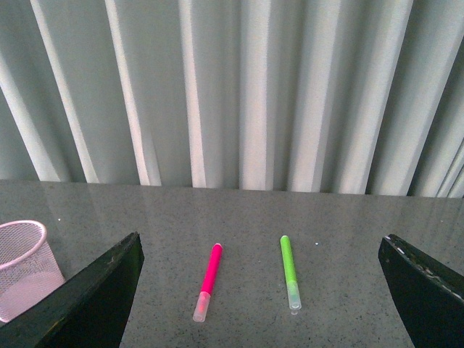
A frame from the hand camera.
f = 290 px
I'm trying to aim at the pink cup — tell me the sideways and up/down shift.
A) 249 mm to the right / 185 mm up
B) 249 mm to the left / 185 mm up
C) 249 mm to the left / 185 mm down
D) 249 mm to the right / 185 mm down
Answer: C
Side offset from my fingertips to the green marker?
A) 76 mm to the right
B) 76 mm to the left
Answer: A
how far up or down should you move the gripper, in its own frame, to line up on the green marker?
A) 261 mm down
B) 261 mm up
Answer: A
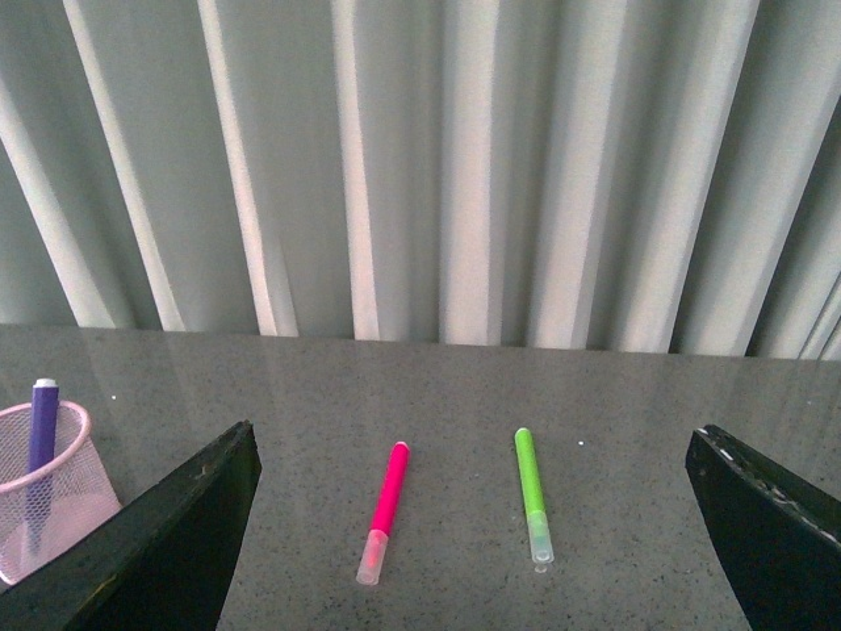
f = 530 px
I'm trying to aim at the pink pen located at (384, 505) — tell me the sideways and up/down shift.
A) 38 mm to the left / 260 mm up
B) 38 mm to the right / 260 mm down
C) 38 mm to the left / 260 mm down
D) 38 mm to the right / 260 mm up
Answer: C
